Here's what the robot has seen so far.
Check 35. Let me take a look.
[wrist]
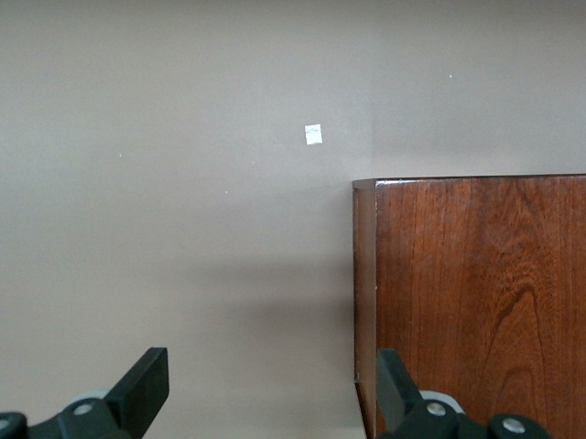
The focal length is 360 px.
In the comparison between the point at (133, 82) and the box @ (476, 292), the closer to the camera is the box @ (476, 292).
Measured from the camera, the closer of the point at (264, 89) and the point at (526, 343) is the point at (526, 343).
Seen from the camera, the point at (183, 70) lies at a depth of 55.1 cm.
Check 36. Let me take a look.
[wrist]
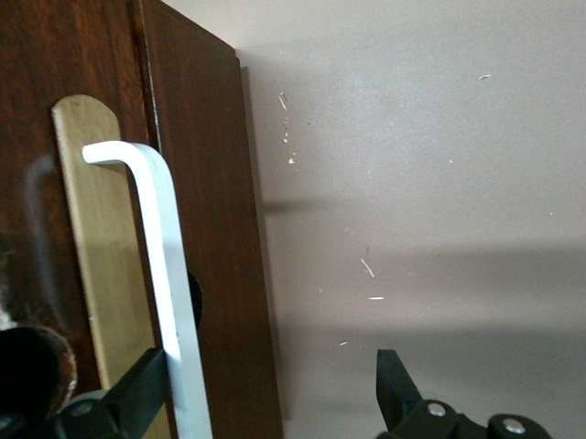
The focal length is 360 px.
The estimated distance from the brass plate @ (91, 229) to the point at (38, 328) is 4.0 cm.
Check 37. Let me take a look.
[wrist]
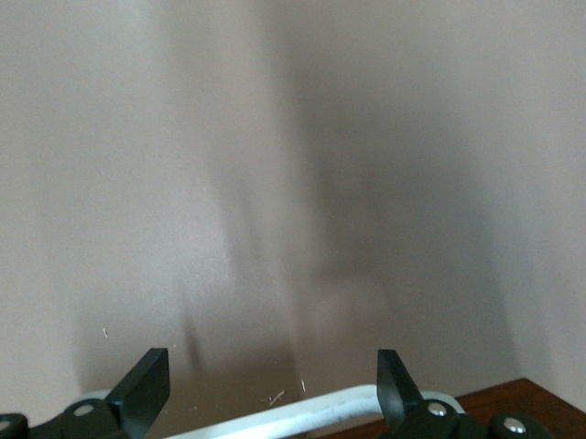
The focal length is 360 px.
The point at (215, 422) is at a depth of 29.0 cm.
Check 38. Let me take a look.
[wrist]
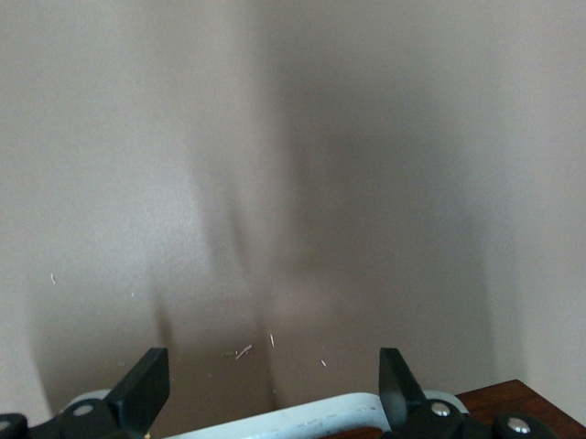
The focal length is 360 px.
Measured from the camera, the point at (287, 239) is 27.4 cm away.
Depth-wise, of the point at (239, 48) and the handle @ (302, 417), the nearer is the handle @ (302, 417).
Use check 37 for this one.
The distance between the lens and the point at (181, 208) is 28.7 cm.
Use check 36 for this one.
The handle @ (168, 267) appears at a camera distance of 13.8 cm.
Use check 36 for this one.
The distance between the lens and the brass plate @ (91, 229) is 14.0 cm.
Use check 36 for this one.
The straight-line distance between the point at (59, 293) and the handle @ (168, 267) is 3.9 cm.
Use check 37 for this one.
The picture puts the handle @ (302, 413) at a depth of 15.8 cm.
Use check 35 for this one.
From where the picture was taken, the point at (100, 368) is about 60.9 cm away.
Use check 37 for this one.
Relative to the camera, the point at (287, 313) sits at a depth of 29.3 cm.
